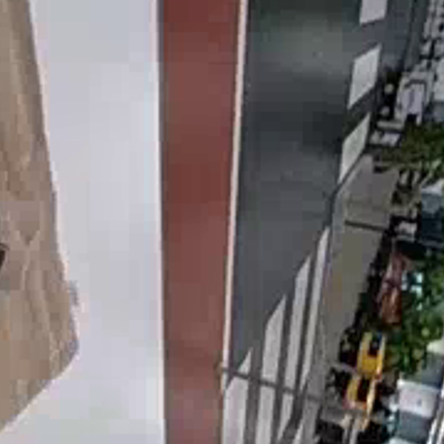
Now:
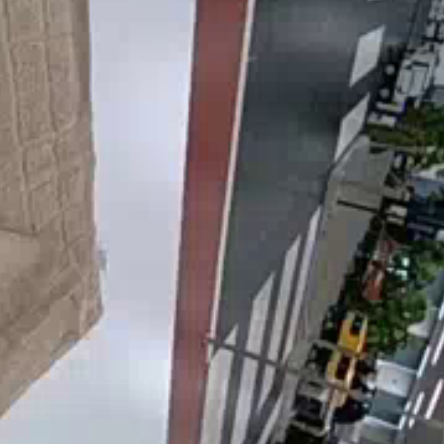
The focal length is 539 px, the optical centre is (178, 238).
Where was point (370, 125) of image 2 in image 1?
[373, 144]
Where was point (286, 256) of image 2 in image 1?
[297, 280]
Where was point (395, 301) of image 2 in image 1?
[412, 319]
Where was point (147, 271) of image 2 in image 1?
[126, 305]
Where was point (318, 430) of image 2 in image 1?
out of view
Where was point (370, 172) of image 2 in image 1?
[376, 191]
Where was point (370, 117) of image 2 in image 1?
[372, 137]
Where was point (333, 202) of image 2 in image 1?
[341, 223]
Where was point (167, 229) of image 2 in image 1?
[145, 261]
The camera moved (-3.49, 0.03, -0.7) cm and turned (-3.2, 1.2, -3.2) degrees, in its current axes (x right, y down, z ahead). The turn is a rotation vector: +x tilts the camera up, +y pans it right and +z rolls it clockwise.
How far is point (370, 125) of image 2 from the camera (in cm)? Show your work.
Same point in image 1: (373, 144)
Lens distortion: small
Corrected for the turn = (373, 144) rotated by (3.2, -1.2, 3.2) degrees = (368, 124)
Parallax in x = 368 - 370 = -2 px, too small to triangulate
Depth by eye ≈ 838.3 cm
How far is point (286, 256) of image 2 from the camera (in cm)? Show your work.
Same point in image 1: (297, 280)
Lens distortion: small
Corrected for the turn = (297, 280) rotated by (3.2, -1.2, 3.2) degrees = (283, 256)
Parallax in x = 283 - 286 = -3 px, too small to triangulate
Depth by eye ≈ 550.4 cm
